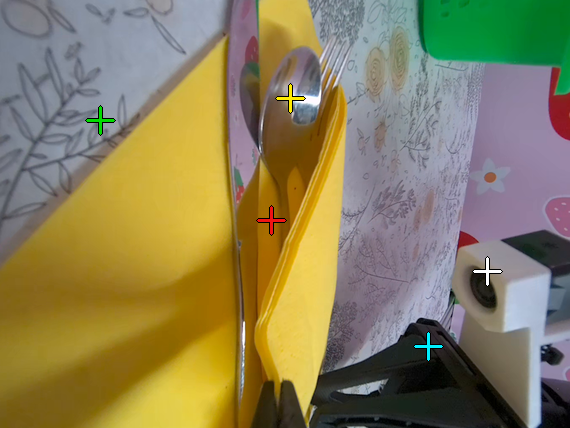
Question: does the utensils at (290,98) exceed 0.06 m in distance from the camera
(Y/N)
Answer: Y

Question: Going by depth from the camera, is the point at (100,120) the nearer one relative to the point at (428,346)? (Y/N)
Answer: Y

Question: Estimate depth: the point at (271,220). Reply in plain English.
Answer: 0.130 m or so.

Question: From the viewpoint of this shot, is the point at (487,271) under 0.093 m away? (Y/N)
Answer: N

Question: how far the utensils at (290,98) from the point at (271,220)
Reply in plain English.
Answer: They're about 0.048 m apart.

